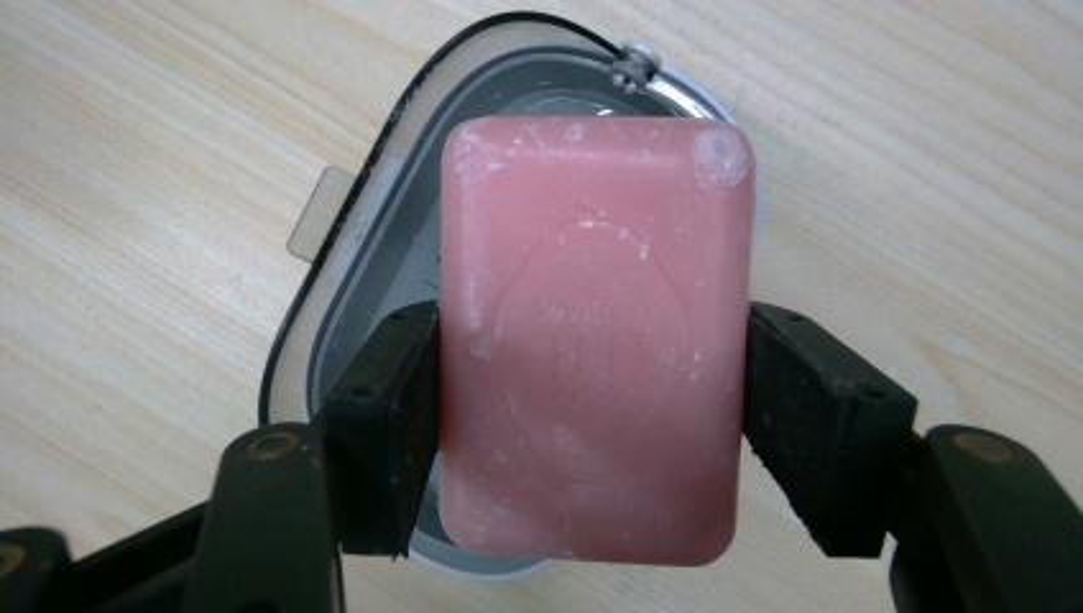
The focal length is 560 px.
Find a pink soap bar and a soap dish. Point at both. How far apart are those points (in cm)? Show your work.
Pink soap bar: at (596, 205), depth ≈ 8.6 cm
Soap dish: at (524, 65), depth ≈ 16.2 cm
Gap in the image plane ≈ 5.7 cm
Depth gap = 16.2 − 8.6 = 7.6 cm
Total distance = √(gap in the image plane² + depth gap²) = √(5.7² + 7.6²) = 9.5 cm
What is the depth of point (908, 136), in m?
0.17
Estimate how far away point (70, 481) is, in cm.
19.3
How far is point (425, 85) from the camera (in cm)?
17.4
